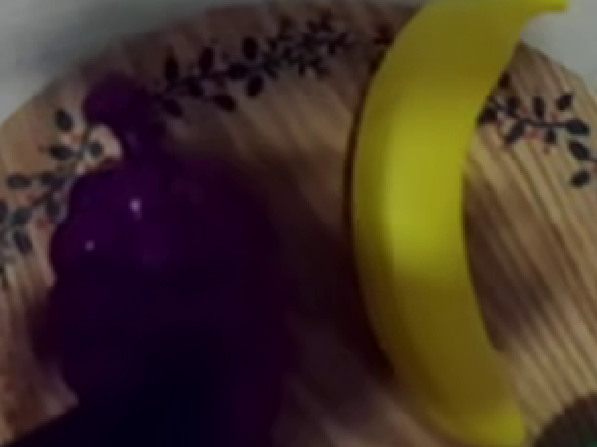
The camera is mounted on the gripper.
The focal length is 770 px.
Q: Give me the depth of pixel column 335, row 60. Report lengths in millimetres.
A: 232mm.
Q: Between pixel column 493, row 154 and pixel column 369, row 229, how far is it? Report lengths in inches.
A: My estimate is 2.2in.
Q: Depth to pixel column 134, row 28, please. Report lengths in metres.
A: Looks like 0.231m.
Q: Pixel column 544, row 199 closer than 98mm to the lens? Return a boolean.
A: false
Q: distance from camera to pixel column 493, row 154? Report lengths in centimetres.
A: Roughly 23.5cm from the viewpoint.
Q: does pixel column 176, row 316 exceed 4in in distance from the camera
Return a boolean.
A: true
